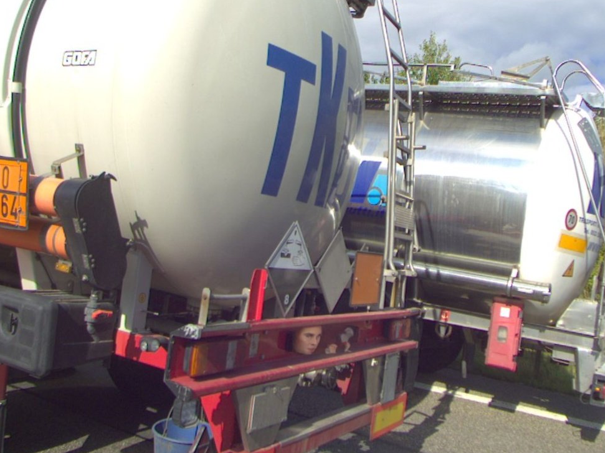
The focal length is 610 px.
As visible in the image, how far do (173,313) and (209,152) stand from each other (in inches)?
68.1

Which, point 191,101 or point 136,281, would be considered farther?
point 136,281

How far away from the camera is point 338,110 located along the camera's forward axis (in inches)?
127

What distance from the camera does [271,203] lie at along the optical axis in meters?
3.02

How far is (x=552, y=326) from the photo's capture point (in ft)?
19.6

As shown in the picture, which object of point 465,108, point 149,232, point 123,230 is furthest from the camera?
point 465,108

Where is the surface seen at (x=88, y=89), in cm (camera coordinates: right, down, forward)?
(-96, -59, 276)

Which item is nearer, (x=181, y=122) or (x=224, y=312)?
(x=181, y=122)

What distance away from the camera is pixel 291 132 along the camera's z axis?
9.77 ft

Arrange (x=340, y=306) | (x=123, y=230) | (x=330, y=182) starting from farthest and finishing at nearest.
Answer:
(x=330, y=182) > (x=340, y=306) > (x=123, y=230)

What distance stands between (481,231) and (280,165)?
3.39 meters

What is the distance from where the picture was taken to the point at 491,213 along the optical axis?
5797mm

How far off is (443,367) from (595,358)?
255cm

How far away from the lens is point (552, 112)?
6.06m

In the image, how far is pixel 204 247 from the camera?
2.90 metres

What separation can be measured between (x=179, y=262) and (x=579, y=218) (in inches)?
169

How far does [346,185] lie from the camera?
3.52 m

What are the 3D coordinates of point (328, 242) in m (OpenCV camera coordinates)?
(0.15, 0.09, 3.63)

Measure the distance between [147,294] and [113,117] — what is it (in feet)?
2.73

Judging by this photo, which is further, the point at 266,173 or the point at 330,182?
the point at 330,182

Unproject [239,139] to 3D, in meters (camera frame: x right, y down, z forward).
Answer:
(-0.29, -0.38, 2.78)

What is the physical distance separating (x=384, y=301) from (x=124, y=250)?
1741 mm

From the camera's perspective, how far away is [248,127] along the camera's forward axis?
9.24ft
